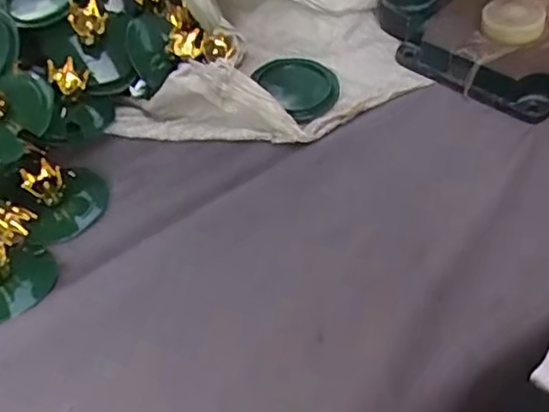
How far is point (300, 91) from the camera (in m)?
0.484
